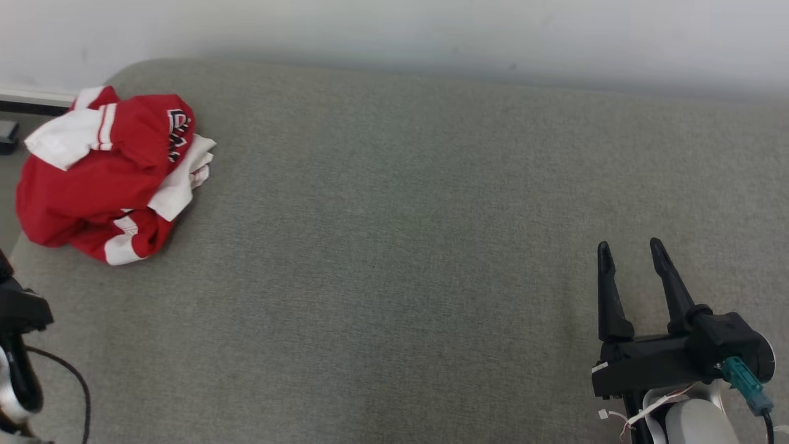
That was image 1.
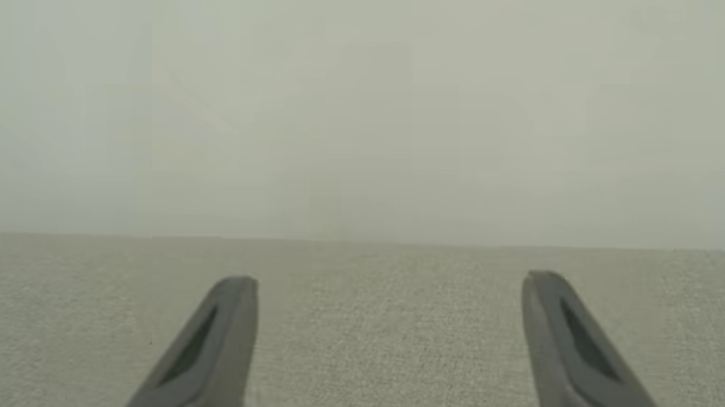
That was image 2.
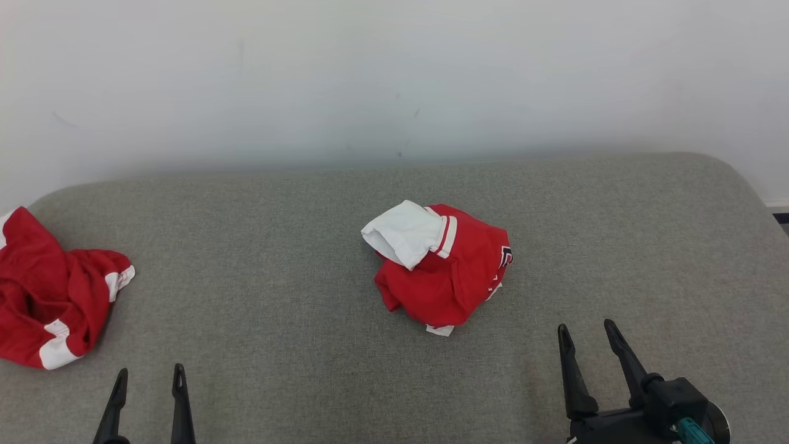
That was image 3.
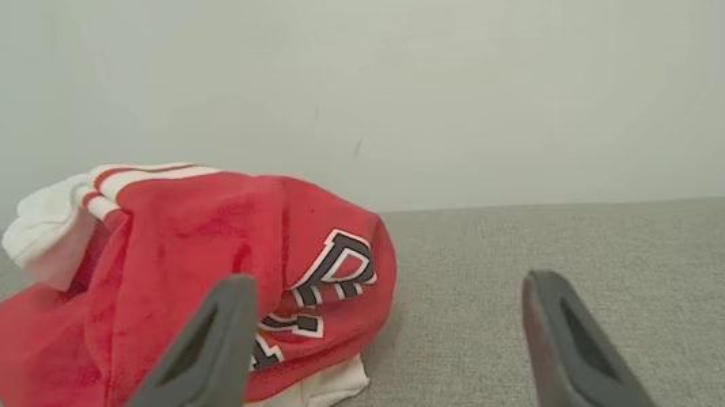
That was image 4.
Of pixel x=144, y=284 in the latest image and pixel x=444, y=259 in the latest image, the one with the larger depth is pixel x=444, y=259 in the latest image.
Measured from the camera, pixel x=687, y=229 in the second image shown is 50.2 cm away.
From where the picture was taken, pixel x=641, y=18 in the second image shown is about 46.6 cm away.
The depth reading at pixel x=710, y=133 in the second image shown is 47.4 cm.
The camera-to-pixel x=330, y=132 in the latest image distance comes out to 64.8 cm.
